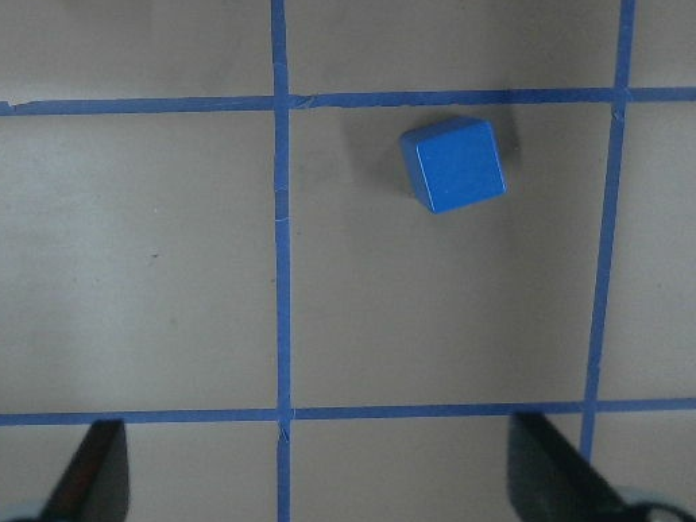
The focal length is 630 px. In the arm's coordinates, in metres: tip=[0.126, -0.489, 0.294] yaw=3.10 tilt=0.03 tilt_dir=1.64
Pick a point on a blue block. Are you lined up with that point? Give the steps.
Blue block: at (451, 155)
Going straight down, the gripper lands at: (283, 227)
Gap right in the image ≈ 0.105 m
Gap up in the image ≈ 0.053 m
Image right, in the arm's axes = (cos(yaw), sin(yaw)) = (cos(3.10), sin(3.10)) = (-0.999, 0.042)
Image up, in the arm's axes = (-sin(yaw), cos(yaw)) = (-0.042, -0.999)
Move = gap right * image right + gap up * image up = 0.105 * (-0.999, 0.042) + 0.053 * (-0.042, -0.999) = (-0.107, -0.049) m
Goal = tip + move = (0.126, -0.489) + (-0.107, -0.049) = (0.019, -0.538) m
Length of the move = sqrt((-0.107)^2 + (-0.049)^2) = 0.118 m
Lined up (within 0.02 m)? 0.118 >= 0.02, so no
